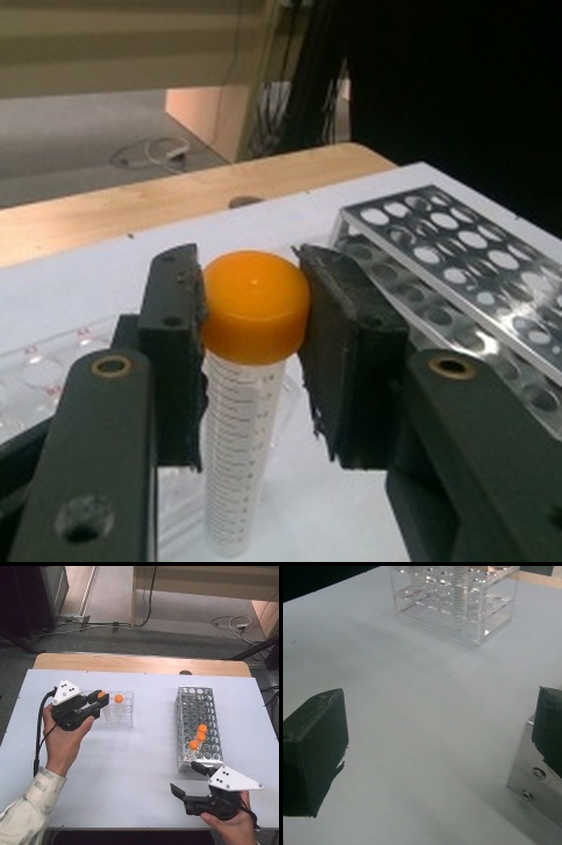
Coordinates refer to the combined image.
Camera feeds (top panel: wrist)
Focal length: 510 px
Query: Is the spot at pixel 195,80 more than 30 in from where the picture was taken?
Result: yes
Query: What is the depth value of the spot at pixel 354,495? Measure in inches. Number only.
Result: 11
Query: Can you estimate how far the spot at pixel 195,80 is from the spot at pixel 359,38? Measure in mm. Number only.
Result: 533
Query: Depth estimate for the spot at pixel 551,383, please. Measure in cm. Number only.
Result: 30
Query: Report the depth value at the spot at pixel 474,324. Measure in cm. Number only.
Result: 33
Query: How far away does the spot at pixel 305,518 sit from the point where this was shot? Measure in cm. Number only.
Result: 26
